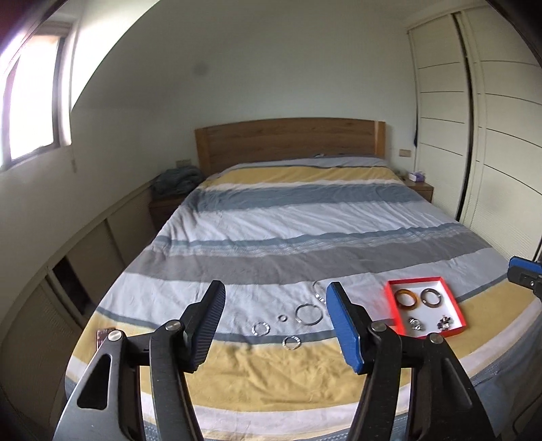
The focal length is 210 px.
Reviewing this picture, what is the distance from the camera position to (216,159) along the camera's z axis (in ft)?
6.09

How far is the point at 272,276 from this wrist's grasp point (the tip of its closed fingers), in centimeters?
52.4

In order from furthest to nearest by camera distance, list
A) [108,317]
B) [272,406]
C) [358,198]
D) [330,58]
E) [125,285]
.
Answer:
[330,58] → [358,198] → [125,285] → [108,317] → [272,406]

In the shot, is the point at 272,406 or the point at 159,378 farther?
the point at 272,406

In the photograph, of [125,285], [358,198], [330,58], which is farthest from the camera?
[330,58]

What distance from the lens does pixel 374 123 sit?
5.575ft

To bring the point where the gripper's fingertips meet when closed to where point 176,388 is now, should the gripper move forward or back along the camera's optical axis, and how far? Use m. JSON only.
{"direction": "back", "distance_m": 0.086}

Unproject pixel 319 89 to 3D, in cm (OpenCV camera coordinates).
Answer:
(41.5, -133.4, 160.5)

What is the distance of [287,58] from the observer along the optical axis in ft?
4.78

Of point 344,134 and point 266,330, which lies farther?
point 344,134

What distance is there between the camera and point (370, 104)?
5.422 feet

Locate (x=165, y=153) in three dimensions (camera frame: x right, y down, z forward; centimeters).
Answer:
(-113.2, -80.2, 183.0)

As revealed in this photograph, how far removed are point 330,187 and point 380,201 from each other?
36.8 centimetres

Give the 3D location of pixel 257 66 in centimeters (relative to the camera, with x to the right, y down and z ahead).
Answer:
(-16.3, -152.0, 149.4)

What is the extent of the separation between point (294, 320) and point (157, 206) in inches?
67.14

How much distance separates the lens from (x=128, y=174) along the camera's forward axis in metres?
1.34

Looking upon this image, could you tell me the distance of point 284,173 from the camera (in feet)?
5.05

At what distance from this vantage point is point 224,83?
1559mm

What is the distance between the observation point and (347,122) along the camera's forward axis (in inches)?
67.50

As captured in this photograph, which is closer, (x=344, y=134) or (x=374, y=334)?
(x=374, y=334)

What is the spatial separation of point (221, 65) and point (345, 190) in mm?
1620

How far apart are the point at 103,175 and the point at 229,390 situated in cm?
149.1

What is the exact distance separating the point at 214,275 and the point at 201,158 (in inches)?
60.83

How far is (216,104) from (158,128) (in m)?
0.66

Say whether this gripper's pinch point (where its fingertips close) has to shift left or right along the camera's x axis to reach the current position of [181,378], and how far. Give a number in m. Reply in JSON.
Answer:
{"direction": "left", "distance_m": 0.030}

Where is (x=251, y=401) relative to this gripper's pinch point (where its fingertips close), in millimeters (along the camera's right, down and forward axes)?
(-45, 297, 174)

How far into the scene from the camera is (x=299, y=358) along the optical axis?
1.290 feet
